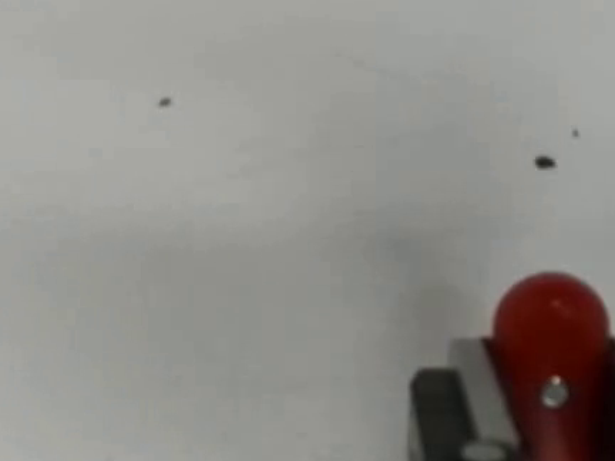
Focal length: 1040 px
> From the viewpoint of this shot, is pixel (0, 256) under 9.8 centimeters away?
no
> Can you tell how far pixel (128, 232) is from the camera? Use centimetres.
18.6 centimeters
> Depth to the handle at (551, 312), please. Use centimetres.
15.8 centimeters
> closer one? pixel (585, 198) / pixel (537, 414)
pixel (537, 414)
> How far does pixel (295, 318) lie from the point of view of this shot? Use centimetres.
19.3 centimeters
